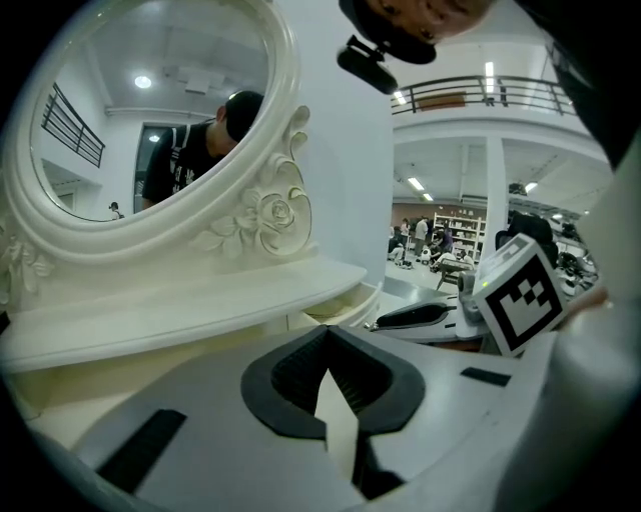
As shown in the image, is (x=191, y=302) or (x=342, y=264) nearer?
(x=191, y=302)

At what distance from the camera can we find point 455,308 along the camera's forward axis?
0.126 m

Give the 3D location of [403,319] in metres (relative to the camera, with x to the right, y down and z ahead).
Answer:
(0.105, 0.084, 0.173)

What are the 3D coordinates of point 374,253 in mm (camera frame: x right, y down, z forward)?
(218, -6, 613)

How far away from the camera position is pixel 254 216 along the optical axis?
0.227 m

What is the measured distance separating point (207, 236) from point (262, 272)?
101 millimetres

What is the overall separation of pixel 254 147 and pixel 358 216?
0.359 meters

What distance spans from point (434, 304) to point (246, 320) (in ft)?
0.683

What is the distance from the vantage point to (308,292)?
17.8 cm

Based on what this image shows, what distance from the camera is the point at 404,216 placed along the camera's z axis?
454.9 cm

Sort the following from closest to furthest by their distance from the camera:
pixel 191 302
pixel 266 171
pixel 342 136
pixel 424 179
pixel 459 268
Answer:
pixel 191 302 → pixel 266 171 → pixel 342 136 → pixel 459 268 → pixel 424 179

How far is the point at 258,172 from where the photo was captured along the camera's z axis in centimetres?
21.2

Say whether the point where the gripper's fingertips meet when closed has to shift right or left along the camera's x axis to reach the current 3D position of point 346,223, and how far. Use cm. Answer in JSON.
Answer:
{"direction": "right", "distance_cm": 6.2}

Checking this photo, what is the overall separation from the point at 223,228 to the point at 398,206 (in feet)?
17.777

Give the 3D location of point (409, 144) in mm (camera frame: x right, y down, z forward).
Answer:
(1494, -1903, 2033)

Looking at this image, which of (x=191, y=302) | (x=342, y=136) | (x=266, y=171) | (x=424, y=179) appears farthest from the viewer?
(x=424, y=179)

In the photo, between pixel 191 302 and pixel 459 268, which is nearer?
pixel 191 302

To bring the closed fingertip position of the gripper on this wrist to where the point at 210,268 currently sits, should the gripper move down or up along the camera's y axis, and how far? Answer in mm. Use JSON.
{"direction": "up", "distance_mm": 33}

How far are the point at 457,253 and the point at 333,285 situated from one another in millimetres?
5859

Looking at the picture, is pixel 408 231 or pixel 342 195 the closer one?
pixel 342 195

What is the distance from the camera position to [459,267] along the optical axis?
86.55 inches

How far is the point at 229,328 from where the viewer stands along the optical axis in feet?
0.372

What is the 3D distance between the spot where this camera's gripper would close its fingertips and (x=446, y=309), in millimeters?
134

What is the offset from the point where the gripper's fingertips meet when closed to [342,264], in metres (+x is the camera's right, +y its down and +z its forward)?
(0.033, -0.034, 0.196)

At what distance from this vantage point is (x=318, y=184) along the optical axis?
0.323m

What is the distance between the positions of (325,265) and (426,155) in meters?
3.477

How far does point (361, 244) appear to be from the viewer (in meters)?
0.521
